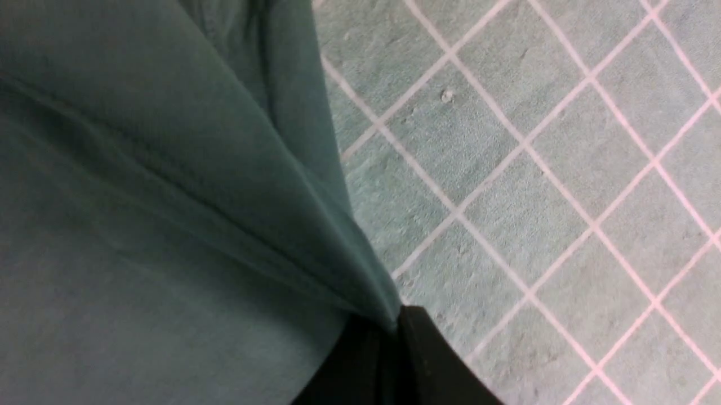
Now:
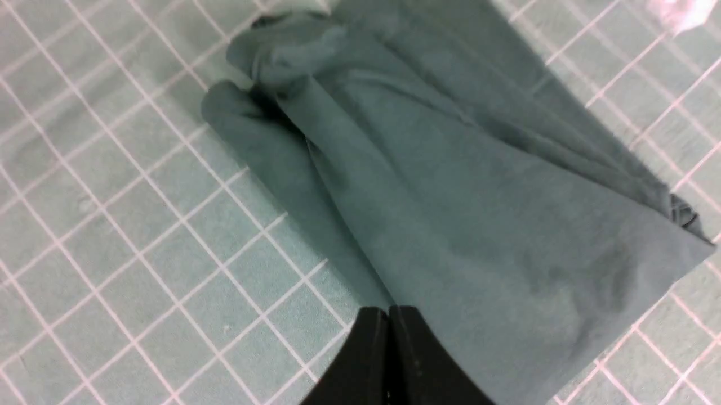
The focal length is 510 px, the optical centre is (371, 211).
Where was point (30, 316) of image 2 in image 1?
out of view
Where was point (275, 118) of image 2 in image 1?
out of view
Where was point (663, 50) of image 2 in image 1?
out of view
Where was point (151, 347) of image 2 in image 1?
out of view
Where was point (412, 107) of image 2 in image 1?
out of view
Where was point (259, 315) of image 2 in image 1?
out of view
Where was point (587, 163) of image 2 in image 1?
out of view
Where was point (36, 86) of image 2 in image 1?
out of view
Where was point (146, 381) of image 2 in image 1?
out of view
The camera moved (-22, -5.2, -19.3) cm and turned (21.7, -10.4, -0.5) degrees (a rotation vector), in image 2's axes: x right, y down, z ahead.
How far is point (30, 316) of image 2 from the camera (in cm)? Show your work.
In image 1: out of view, so can't triangulate
Depth by eye: about 37.0 cm
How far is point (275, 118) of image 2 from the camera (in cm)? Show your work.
In image 1: out of view, so can't triangulate
Depth by eye: about 36.5 cm
